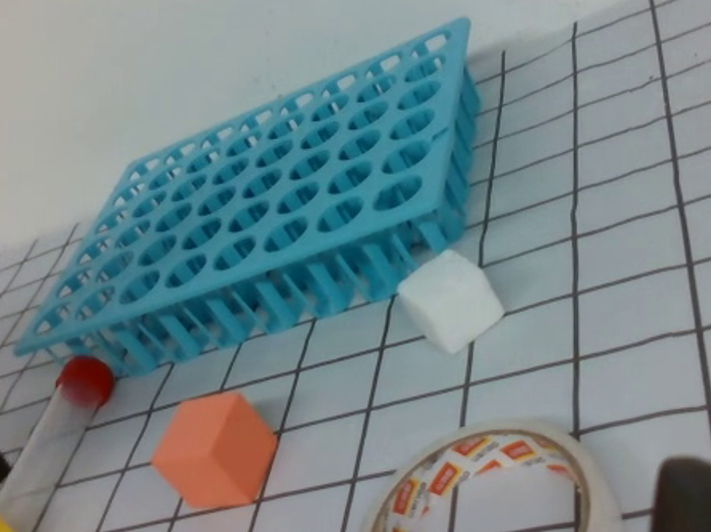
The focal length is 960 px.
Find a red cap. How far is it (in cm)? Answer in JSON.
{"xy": [87, 379], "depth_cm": 53.5}
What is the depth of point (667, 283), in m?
0.394
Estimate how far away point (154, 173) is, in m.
0.644
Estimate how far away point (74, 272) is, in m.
0.578
